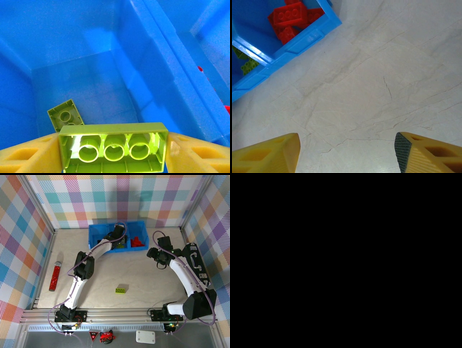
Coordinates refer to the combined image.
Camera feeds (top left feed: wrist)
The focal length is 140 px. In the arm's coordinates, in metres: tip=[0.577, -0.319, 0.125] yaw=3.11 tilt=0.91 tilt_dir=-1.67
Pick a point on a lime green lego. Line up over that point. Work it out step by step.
Lime green lego: pixel (113, 144)
Spot straight below the gripper: (114, 140)
Gap right in the image ≈ -0.002 m
Gap up in the image ≈ -0.003 m
Image right, in the arm's axes = (cos(yaw), sin(yaw)) = (cos(3.11), sin(3.11)) = (-1.000, 0.032)
Image up, in the arm's axes = (-sin(yaw), cos(yaw)) = (-0.032, -1.000)
Move = gap right × image right + gap up × image up = -0.002 × (-1.000, 0.032) + (-0.003) × (-0.032, -1.000) = (0.002, 0.003) m
Goal = tip + move = (0.577, -0.319) + (0.002, 0.003) = (0.579, -0.316) m
Distance to move = √(0.002² + 0.003²) = 0.004 m
Lined up to begin with (within 0.02 m)? 0.004 < 0.02, so yes
